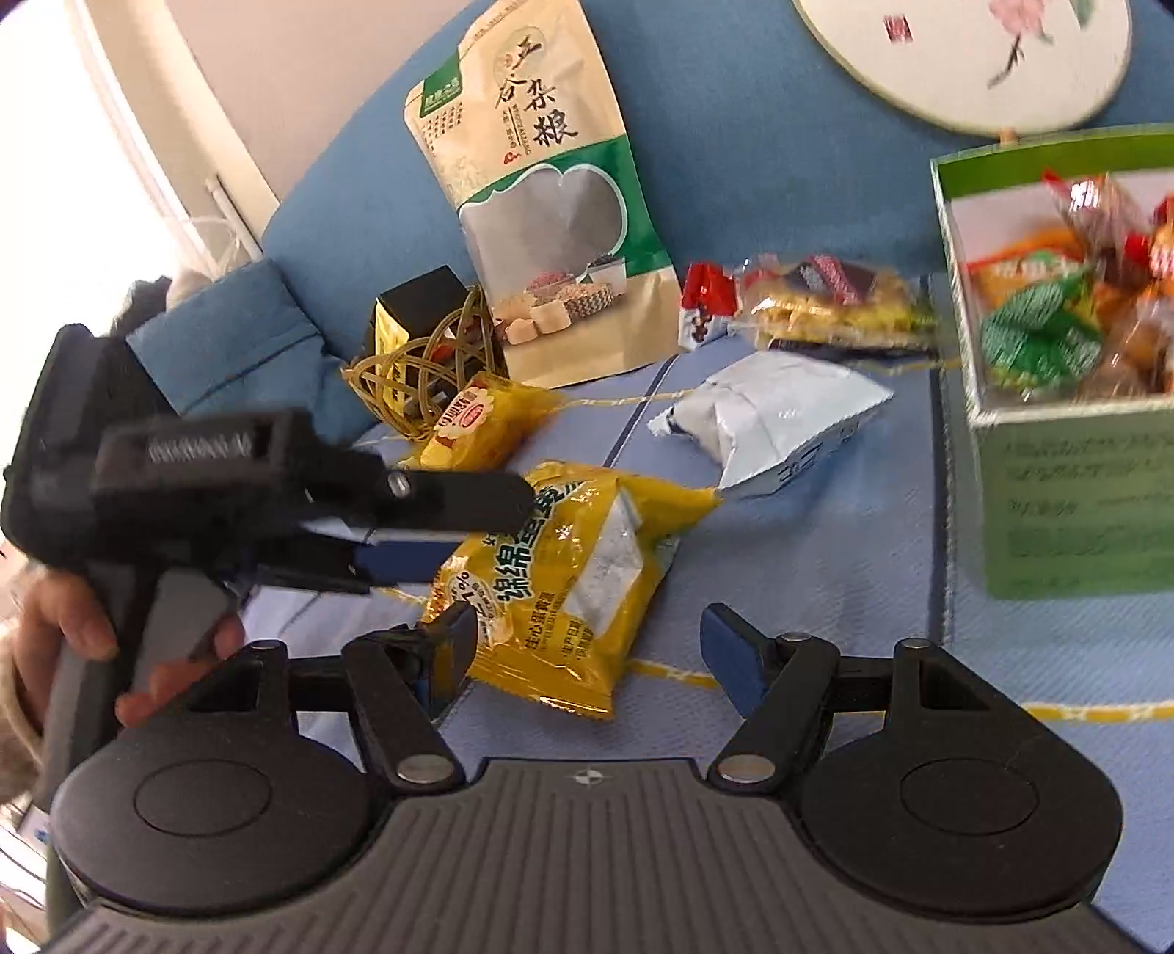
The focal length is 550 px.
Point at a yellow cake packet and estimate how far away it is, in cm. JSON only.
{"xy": [478, 426], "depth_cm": 29.8}
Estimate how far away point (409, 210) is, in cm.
45.1
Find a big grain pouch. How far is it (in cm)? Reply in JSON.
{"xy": [544, 206], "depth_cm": 31.1}
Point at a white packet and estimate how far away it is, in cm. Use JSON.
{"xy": [778, 426], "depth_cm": 17.4}
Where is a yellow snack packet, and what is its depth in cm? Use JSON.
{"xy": [573, 573], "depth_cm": 16.5}
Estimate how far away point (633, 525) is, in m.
0.179
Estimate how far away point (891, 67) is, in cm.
19.1
